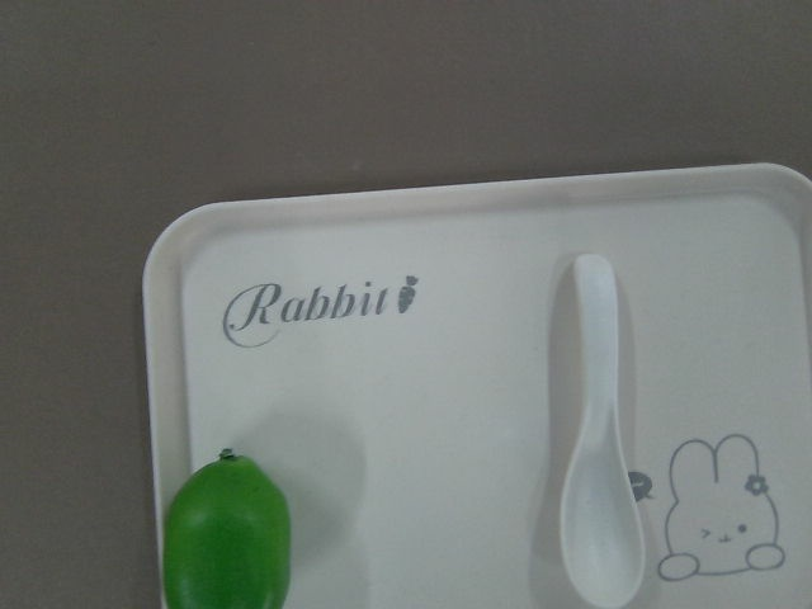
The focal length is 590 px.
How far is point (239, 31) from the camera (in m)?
0.266
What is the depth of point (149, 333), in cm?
25.3
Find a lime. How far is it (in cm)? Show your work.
Position in the image: (229, 533)
Opposite edges: (164, 529), (291, 529)
Size in the image = 291 - 164 = 127 px
True size ≈ 4.9 cm
Distance = focal length * true size / size in the image = 590 * 4.9 / 127 = 22.8 cm
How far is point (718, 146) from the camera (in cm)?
27.5
